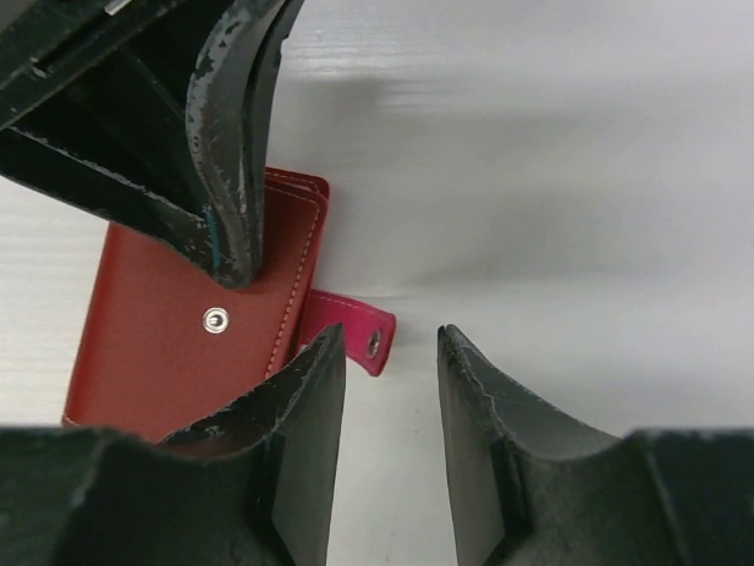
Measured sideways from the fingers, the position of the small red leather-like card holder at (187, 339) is 7 cm left.
